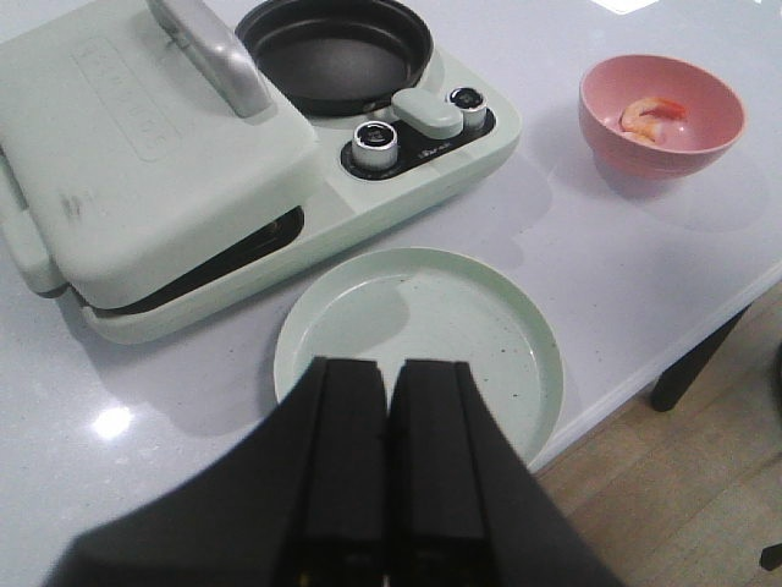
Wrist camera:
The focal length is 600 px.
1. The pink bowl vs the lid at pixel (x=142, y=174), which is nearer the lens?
That's the lid.
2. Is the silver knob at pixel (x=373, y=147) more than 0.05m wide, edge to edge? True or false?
False
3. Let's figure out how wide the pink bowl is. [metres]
roughly 0.133m
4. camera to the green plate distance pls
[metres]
Close to 0.427m.
